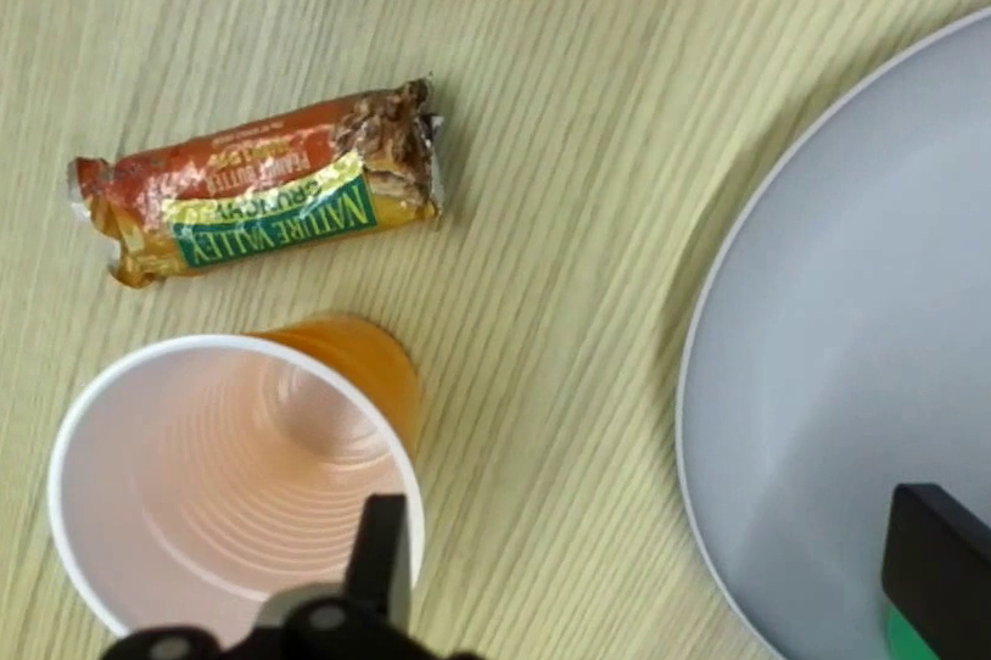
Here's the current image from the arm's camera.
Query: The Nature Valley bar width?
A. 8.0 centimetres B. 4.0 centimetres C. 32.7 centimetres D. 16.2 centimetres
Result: B.
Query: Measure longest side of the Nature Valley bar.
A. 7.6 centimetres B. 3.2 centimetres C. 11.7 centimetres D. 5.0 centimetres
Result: C.
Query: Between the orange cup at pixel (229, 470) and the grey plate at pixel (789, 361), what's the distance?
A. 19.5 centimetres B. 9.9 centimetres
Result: A.
